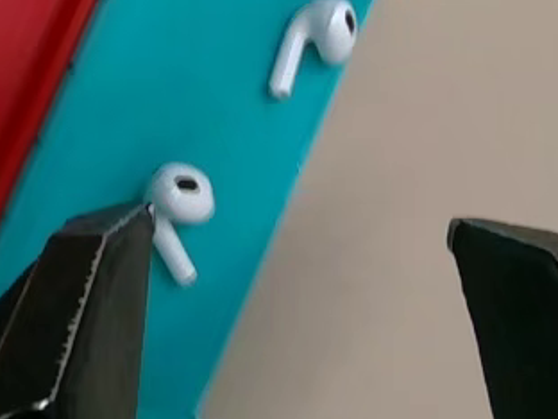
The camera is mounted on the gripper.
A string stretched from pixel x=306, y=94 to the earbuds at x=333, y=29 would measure 1.8 cm.
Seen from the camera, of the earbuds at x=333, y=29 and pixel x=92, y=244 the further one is the earbuds at x=333, y=29.
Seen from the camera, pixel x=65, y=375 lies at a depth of 6.2 cm.
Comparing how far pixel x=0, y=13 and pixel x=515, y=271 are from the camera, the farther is pixel x=0, y=13.
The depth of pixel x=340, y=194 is 19.1 cm.
